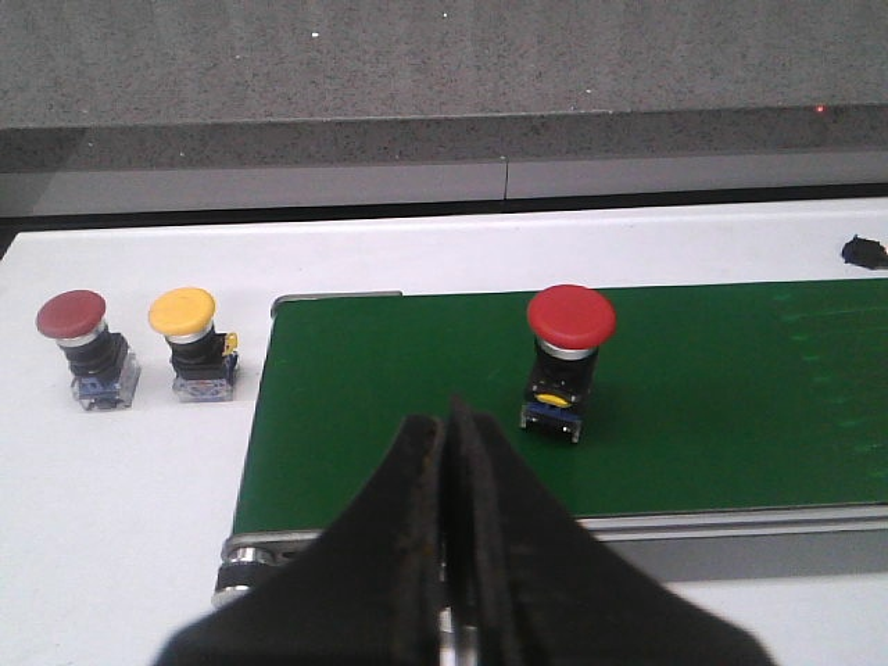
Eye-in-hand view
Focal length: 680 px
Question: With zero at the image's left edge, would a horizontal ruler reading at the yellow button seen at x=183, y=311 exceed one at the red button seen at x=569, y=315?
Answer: no

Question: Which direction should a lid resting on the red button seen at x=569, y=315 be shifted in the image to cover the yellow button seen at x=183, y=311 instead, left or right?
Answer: left

